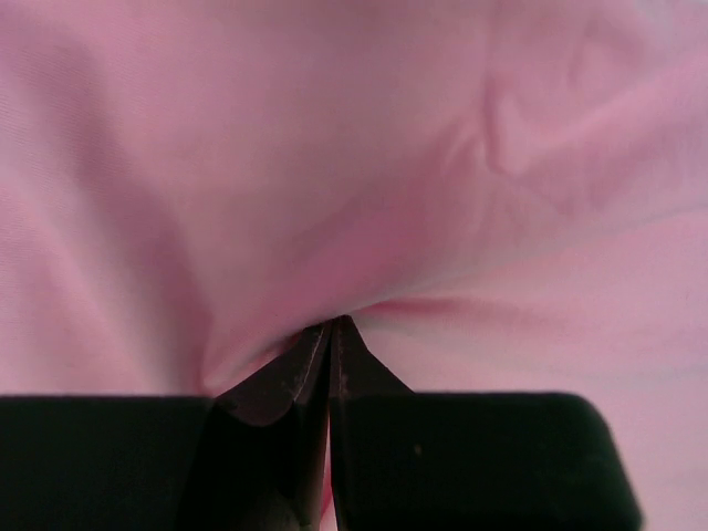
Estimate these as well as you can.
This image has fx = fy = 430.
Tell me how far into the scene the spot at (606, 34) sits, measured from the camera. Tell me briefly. The spot at (606, 34) is at a depth of 114 mm.
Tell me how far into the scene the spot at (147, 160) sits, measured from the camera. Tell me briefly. The spot at (147, 160) is at a depth of 118 mm.
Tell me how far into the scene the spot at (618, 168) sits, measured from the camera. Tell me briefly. The spot at (618, 168) is at a depth of 129 mm.
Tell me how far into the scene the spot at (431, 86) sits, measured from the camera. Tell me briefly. The spot at (431, 86) is at a depth of 118 mm.
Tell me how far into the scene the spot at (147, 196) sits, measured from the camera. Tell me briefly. The spot at (147, 196) is at a depth of 122 mm.
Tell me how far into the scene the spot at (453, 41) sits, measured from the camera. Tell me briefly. The spot at (453, 41) is at a depth of 113 mm.
